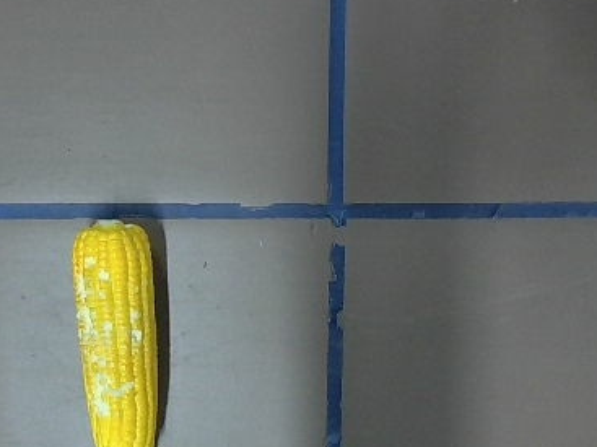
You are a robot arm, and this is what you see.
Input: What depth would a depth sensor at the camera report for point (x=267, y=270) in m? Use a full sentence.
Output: From where the picture was taken, point (x=267, y=270) is about 0.495 metres away.
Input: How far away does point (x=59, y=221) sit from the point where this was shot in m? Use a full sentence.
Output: From the viewpoint of this photo, point (x=59, y=221) is 0.482 metres away.
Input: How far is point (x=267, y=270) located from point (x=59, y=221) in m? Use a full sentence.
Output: Going straight from point (x=267, y=270) to point (x=59, y=221) covers 0.140 metres.
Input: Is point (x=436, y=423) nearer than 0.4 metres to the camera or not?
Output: no
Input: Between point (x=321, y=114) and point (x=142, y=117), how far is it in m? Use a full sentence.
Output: As the crow flies, point (x=142, y=117) to point (x=321, y=114) is 0.114 metres.
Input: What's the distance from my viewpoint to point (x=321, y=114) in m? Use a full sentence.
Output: Looking through the camera, point (x=321, y=114) is about 0.485 metres away.
